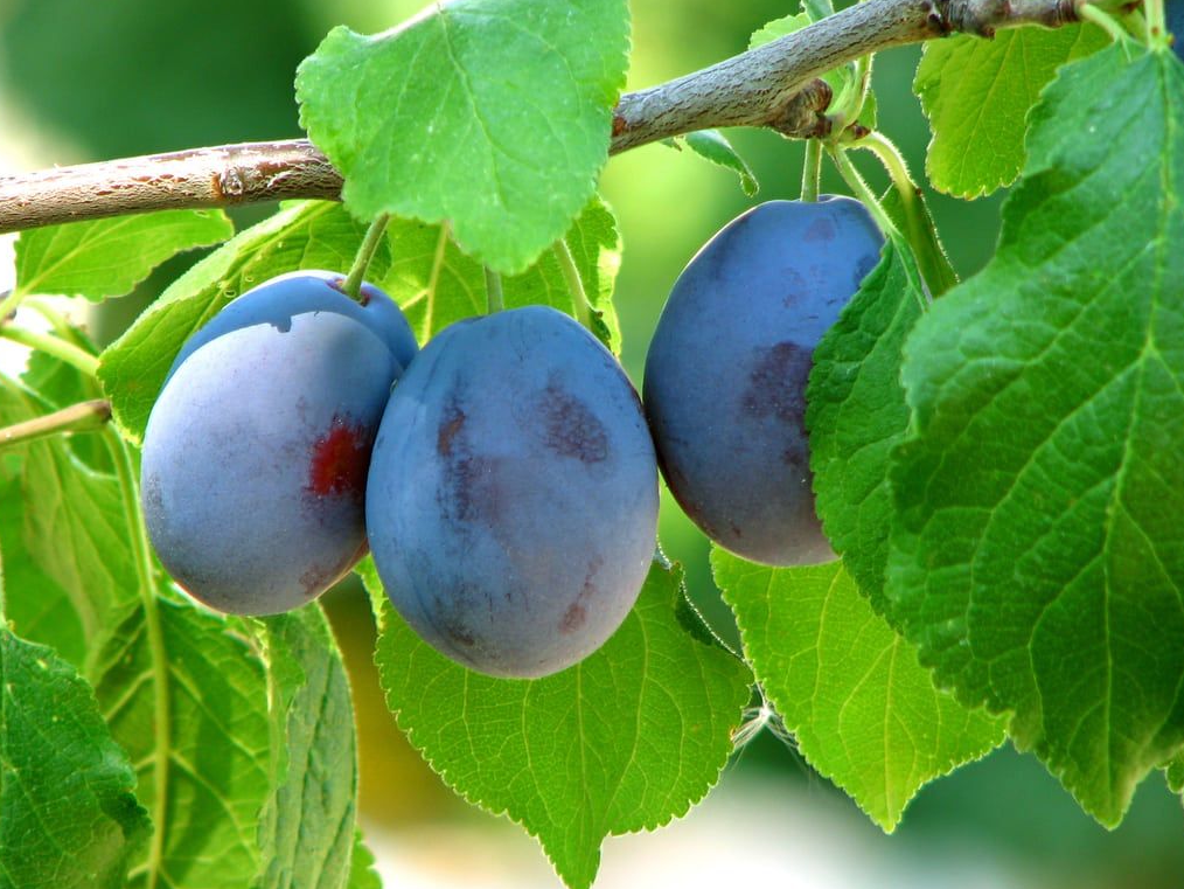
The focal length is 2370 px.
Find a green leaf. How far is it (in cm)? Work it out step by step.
Pixel: (863, 415)
Edges: (871, 605), (893, 238)
Size in the image = sqrt((893 - 871)^2 + (605 - 238)^2) = 368 px
Real size ≈ 4.2 cm
Depth = focal length * real size / size in the image = 2370 * 4.2 / 368 = 27.0 cm
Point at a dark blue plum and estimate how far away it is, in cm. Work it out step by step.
Pixel: (514, 492)
Edges: (510, 674), (516, 310)
Size in the image = sqrt((516 - 510)^2 + (674 - 310)^2) = 364 px
Real size ≈ 4.2 cm
Depth = focal length * real size / size in the image = 2370 * 4.2 / 364 = 27.3 cm
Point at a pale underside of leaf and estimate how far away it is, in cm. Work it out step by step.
Pixel: (848, 686)
Edges: (715, 547), (937, 777)
Size in the image = sqrt((937 - 715)^2 + (777 - 547)^2) = 320 px
Real size ≈ 4.4 cm
Depth = focal length * real size / size in the image = 2370 * 4.4 / 320 = 32.6 cm
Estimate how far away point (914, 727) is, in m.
0.323
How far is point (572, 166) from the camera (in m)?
0.257
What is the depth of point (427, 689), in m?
0.331
